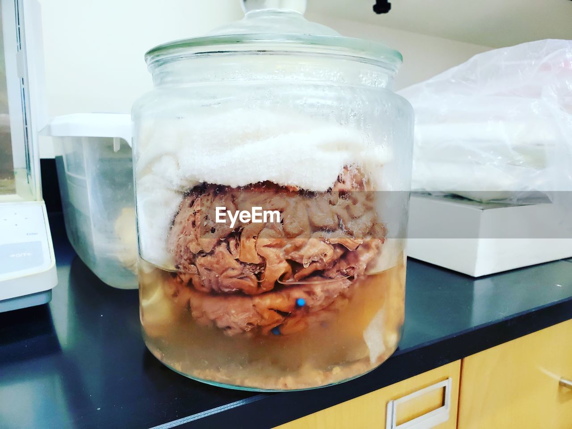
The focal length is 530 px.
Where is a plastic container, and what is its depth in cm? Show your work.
Position in the image: (99, 192)
Edge pixels: (85, 115), (114, 286)
Size in the image = sqrt((114 - 85)^2 + (286 - 115)^2) = 173 px
Real size: about 18.7 cm
Depth = focal length * real size / size in the image = 530 * 18.7 / 173 = 57.3 cm
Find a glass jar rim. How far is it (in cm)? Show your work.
Position in the image: (277, 47)
Edge pixels: (147, 51), (401, 56)
Size in the image = sqrt((401 - 147)^2 + (56 - 51)^2) = 254 px
Real size: about 18.1 cm
Depth = focal length * real size / size in the image = 530 * 18.1 / 254 = 37.8 cm
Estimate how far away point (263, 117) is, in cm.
36.3
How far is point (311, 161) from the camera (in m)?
0.361
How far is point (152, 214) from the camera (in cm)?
41.4
